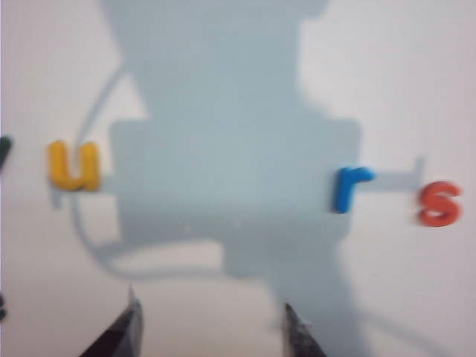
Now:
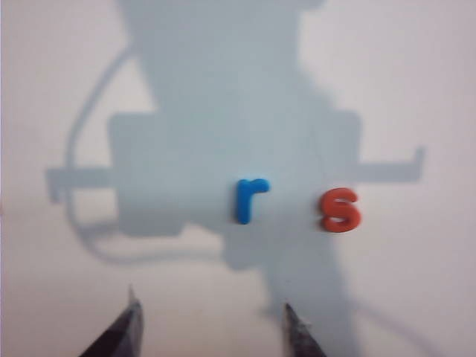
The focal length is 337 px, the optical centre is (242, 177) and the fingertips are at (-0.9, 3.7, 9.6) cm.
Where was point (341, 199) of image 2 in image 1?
[442, 193]
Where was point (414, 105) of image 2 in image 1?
out of view
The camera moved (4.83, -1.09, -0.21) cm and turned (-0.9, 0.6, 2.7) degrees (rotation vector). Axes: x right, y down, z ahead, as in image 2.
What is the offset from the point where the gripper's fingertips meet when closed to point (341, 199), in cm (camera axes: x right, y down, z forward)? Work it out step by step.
Match in image 1: (442, 193)
Lens distortion: small
With the camera's turn undone = (442, 193) rotated by (0.9, -0.6, -2.7) degrees = (438, 178)
Disparity in x = 438 − 341 = 97 px
Pixels from centre = 438 − 242 = 196 px
Depth = (focal length × move right − pixels from centre × move ahead) / disparity = (337 × 4.83 − 196 × (-0.21)) / 97 = (1627.71 − (-41.16)) / 97 = 1668.87 / 97 = 17.2 cm
Right of the camera = (x − centre x) × depth / focal length = (341 − 242) × 17.2 / 337 = 5.1 cm
Down from the camera = (y − centre y) × depth / focal length = (199 − 177) × 17.2 / 337 = 1.1 cm
Offset = (right, down, depth) − fingertips = (5.1, 1.1, 17.2) − (-0.9, 3.7, 9.6) = (6.0, -2.6, 7.6) cm
If I closed now, would that point be between the fingertips? no
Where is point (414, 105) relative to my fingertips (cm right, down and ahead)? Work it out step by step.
Match in image 1: out of view, so can't triangulate
Estimated depth ≈ 16.6 cm
Right of the camera = (x − centre x) × depth / focal length = (414 − 242) × 16.6 / 337 = 8.5 cm
Down from the camera = (y − centre y) × depth / focal length = (105 − 177) × 16.6 / 337 = -3.5 cm
Offset = (right, down, depth) − fingertips = (8.5, -3.5, 16.6) − (-0.9, 3.7, 9.6) = (9.4, -7.2, 7.0) cm
If I closed now, would that point be between the fingertips? no
